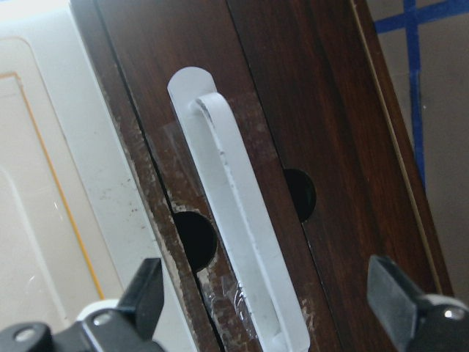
[INFO] fingertip-to-white handle at pixel <266, 262> distance: 3 centimeters
